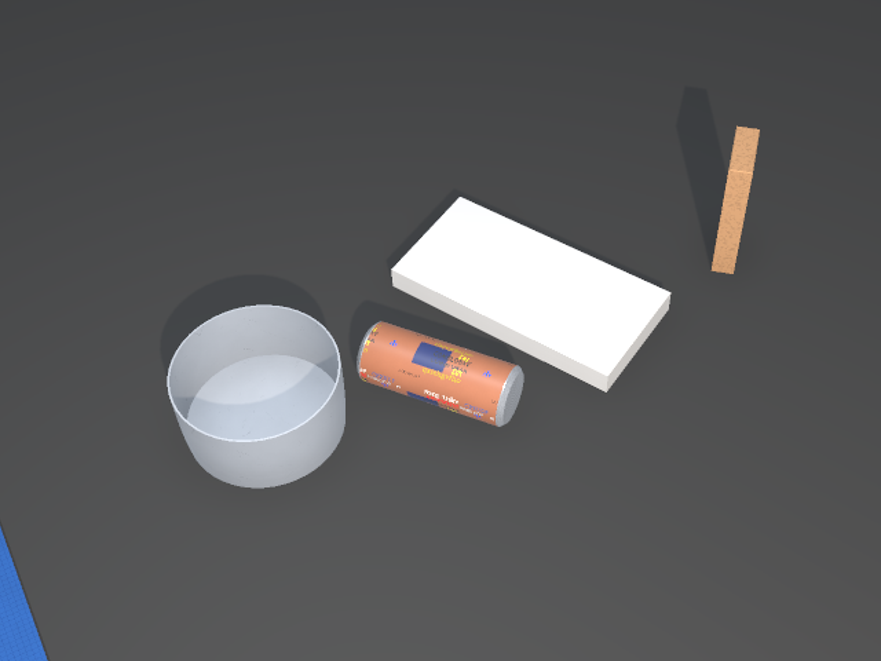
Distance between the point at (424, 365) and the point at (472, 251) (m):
0.158
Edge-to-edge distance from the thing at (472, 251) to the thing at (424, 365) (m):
0.039
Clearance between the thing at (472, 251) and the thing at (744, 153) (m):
0.063
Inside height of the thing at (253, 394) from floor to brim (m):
0.063
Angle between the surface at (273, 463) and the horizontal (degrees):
88
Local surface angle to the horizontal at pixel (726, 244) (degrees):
90
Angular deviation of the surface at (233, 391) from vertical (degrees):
90
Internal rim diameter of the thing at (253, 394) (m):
0.136
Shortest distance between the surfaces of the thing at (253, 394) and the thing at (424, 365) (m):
0.015
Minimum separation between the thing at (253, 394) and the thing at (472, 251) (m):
0.112
